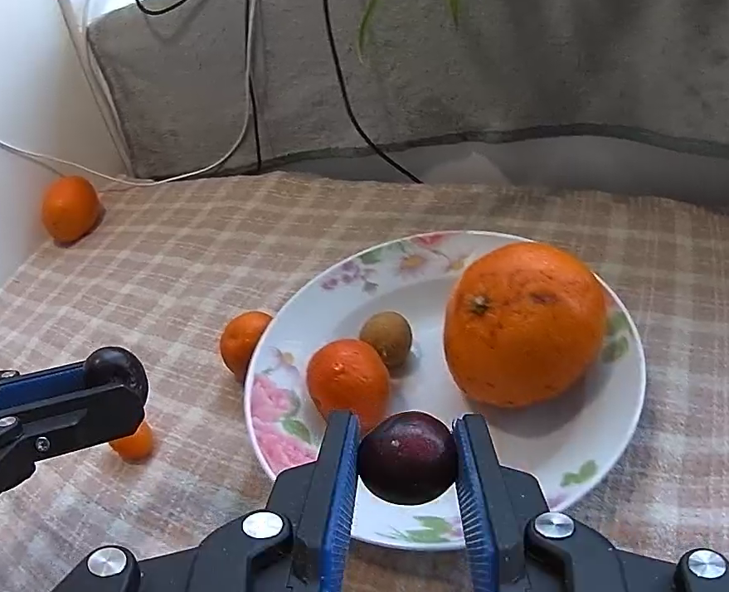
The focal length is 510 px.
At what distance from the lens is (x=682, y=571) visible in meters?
0.060

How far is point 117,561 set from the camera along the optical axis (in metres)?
0.066

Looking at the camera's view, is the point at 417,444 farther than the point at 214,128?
No

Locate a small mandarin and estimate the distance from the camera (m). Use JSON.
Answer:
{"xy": [350, 381], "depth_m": 0.211}

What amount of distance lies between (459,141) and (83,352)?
330 mm

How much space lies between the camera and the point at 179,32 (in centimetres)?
41.1

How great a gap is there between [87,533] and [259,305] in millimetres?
178

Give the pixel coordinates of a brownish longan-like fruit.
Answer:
[386, 340]

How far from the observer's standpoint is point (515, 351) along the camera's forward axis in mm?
185

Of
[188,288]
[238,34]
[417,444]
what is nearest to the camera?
[417,444]

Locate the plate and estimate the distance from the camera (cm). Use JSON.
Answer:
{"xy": [634, 390], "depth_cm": 18.3}

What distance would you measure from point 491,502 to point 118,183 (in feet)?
1.935

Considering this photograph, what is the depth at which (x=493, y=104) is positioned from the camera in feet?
1.159

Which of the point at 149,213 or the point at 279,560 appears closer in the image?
the point at 279,560

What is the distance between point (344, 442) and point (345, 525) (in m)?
0.021

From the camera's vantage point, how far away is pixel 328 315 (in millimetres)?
271

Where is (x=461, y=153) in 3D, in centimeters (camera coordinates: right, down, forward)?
(7.7, -11.5, 39.7)

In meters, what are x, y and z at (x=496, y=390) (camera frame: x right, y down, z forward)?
(0.052, 0.038, 0.195)

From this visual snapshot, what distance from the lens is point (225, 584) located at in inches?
2.54

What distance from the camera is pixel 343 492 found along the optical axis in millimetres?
93
